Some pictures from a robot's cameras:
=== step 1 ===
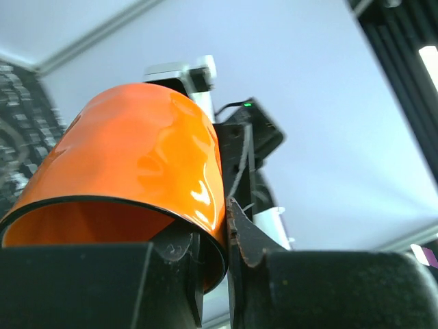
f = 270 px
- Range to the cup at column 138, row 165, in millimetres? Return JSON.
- {"estimate_mm": 96}
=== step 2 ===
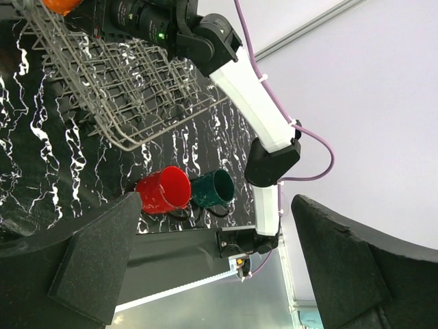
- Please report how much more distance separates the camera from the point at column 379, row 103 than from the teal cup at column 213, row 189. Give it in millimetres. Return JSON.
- {"estimate_mm": 247}
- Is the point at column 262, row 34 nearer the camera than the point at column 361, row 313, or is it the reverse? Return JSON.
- {"estimate": "point at column 361, row 313"}
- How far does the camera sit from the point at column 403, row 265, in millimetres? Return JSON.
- {"estimate_mm": 64}
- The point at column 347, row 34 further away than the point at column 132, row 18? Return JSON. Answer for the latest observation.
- {"estimate": true}
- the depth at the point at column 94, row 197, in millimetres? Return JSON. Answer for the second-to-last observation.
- {"estimate_mm": 82}
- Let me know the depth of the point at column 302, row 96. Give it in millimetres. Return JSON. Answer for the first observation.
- {"estimate_mm": 816}
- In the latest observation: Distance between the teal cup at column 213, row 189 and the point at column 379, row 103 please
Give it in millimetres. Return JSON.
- {"estimate_mm": 662}
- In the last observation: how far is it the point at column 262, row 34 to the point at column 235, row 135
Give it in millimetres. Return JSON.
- {"estimate_mm": 466}
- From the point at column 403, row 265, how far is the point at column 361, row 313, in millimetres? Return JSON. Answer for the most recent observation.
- {"estimate_mm": 28}
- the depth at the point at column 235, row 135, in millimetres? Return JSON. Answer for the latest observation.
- {"estimate_mm": 971}
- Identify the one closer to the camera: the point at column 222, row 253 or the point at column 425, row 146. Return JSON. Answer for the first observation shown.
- {"estimate": "point at column 222, row 253"}
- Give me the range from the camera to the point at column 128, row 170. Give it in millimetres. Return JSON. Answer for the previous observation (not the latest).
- {"estimate_mm": 93}
